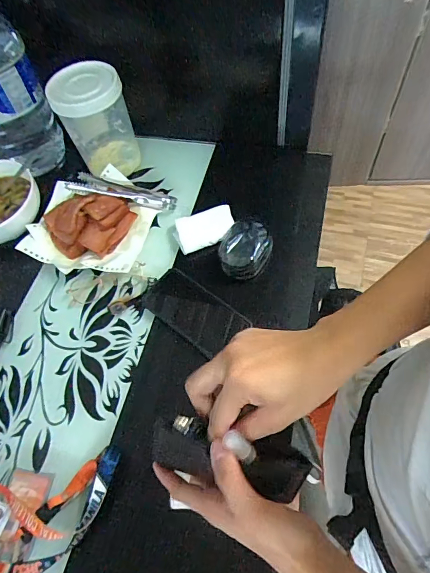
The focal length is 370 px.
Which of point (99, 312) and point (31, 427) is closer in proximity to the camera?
point (31, 427)

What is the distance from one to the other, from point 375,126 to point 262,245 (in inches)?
46.72

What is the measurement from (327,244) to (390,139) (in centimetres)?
45.4

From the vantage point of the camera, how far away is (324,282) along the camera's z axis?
1.031 meters

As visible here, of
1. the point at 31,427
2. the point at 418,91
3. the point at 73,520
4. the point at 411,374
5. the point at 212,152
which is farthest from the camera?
the point at 418,91

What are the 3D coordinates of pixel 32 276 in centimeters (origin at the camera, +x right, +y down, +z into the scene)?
(-30.9, -1.7, 62.9)

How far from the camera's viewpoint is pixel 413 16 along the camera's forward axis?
3.562ft

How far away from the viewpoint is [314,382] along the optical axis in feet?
0.877

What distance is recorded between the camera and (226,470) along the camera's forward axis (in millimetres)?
263

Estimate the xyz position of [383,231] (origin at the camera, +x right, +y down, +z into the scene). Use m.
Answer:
(0.693, -0.225, 1.530)

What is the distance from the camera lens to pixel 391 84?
130.9 centimetres

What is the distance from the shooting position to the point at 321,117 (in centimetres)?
148.6

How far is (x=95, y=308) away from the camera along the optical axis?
23.80 inches

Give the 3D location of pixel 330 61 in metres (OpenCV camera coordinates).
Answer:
(0.385, -0.749, 1.242)

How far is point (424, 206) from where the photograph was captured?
156.1cm

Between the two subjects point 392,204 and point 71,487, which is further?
point 392,204

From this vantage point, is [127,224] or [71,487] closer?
[71,487]

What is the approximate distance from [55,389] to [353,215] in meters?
1.394

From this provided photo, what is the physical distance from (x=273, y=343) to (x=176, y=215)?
461 millimetres

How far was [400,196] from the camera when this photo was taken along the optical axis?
1.600 m

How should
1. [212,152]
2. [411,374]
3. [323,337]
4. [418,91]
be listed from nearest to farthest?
[323,337] → [411,374] → [212,152] → [418,91]

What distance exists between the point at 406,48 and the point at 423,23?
0.282 feet

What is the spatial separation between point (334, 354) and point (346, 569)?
149 millimetres
